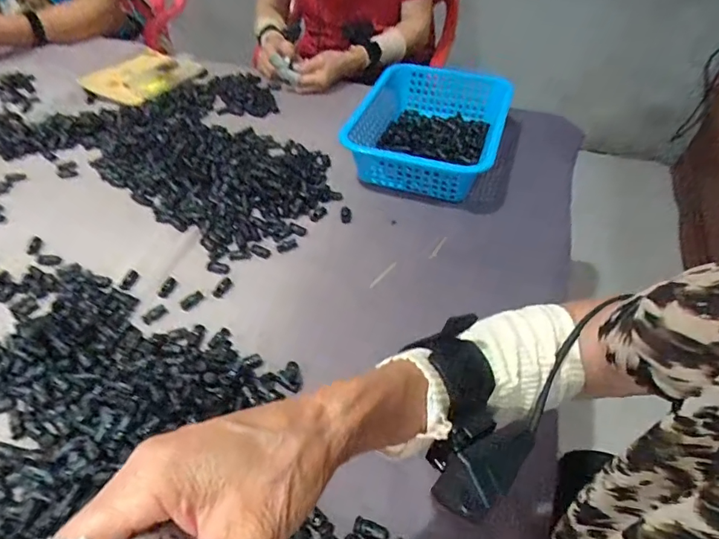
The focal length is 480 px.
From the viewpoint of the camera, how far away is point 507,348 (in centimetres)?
30.7

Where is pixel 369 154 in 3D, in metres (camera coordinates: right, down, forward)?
(0.014, -0.163, 0.692)

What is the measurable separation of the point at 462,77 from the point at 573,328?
0.633m

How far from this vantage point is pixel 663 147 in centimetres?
172.9

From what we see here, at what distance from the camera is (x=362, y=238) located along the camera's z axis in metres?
0.678

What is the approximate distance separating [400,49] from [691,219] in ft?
3.269

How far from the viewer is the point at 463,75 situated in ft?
2.780

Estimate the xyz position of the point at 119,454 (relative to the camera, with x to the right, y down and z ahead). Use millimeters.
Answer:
(-196, 151, 397)

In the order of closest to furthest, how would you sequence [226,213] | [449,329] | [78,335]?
[449,329] < [78,335] < [226,213]

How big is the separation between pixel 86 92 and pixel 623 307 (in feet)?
3.298

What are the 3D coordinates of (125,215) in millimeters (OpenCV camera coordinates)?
(-337, -78, 699)

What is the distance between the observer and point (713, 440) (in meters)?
0.256

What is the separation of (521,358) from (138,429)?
32.0 centimetres

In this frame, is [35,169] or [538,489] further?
[35,169]

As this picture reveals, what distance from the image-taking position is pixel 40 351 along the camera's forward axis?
0.490 meters

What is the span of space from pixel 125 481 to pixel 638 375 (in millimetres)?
277

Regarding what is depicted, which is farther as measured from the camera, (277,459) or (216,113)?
(216,113)

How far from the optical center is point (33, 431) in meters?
0.457

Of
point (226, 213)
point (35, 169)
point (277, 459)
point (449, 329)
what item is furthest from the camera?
point (35, 169)

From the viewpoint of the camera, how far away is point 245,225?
2.210 ft

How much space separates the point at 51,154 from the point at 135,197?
0.211m

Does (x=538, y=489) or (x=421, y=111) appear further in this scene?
(x=421, y=111)

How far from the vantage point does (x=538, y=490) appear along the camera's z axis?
0.420 metres
